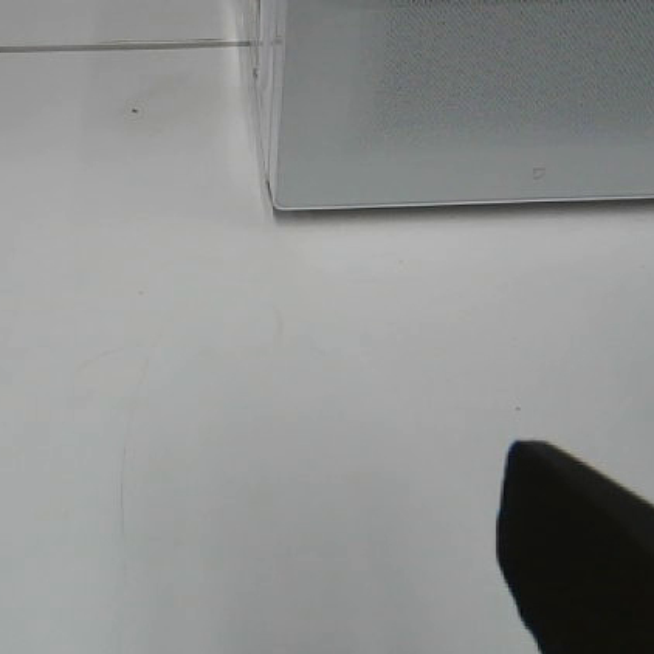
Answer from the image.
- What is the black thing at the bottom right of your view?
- It looks like part of my own gripper, probably a finger.
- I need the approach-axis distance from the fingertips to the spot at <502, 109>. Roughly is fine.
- 39 cm
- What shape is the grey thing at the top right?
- It looks boxy, with straight edges and a flat rectangular front.
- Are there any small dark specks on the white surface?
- Yes, a few.
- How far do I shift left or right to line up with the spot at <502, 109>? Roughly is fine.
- 18 cm right
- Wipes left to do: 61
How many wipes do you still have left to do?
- I have 61 wipes left to do.
